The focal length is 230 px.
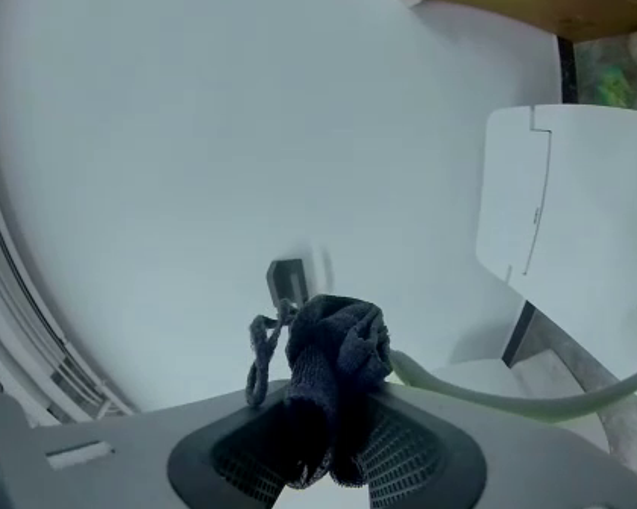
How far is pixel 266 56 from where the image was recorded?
468mm

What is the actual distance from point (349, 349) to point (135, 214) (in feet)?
2.771

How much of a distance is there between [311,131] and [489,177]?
1.511ft

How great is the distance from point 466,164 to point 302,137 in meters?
0.467

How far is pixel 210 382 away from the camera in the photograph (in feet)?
3.301

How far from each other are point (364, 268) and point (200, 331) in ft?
2.274

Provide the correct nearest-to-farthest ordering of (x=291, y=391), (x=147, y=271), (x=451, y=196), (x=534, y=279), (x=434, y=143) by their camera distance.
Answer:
(x=291, y=391) < (x=534, y=279) < (x=434, y=143) < (x=451, y=196) < (x=147, y=271)

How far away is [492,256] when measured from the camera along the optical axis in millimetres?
503

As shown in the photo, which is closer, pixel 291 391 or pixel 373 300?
pixel 291 391

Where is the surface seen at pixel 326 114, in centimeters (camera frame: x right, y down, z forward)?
(1.9, -35.6, 53.2)

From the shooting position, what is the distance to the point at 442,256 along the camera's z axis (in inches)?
27.37

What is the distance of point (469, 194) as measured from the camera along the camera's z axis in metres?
0.605

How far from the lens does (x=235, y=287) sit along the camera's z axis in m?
0.758

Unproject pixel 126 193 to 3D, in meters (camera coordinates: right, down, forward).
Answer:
(-0.618, -0.203, 0.612)

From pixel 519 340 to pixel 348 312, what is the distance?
1327mm

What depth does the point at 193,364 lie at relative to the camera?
94.7 centimetres

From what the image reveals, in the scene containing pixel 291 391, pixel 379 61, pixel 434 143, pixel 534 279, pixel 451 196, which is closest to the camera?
pixel 291 391

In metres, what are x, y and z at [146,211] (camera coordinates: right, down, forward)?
(-0.553, -0.143, 0.641)

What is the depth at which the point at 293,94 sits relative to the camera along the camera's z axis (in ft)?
1.677

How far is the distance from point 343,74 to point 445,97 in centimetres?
27.4

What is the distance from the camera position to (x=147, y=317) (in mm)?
835

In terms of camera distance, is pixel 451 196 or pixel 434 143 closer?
pixel 434 143

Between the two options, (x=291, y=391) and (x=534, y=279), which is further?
(x=534, y=279)
